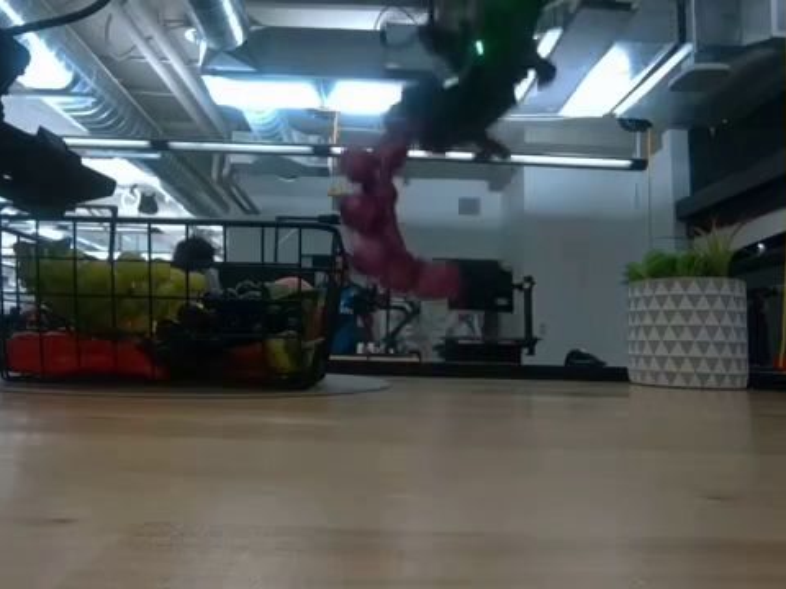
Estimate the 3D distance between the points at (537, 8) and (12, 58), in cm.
40.7
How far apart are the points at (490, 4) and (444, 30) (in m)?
0.070
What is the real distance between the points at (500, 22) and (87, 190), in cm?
36.4
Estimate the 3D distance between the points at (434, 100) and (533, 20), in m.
0.107
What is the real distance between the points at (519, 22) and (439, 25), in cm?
9.2
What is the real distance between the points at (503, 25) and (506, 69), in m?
0.044
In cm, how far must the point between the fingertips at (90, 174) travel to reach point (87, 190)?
2.8
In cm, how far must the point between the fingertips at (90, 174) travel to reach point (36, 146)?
3.4
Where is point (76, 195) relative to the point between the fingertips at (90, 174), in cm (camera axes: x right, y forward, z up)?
-2.3, 2.5, -0.9
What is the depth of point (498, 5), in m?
0.463
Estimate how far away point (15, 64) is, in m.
0.362
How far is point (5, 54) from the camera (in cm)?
35.2
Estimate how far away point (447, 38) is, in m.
0.528
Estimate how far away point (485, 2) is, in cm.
47.2
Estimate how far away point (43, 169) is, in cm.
30.2
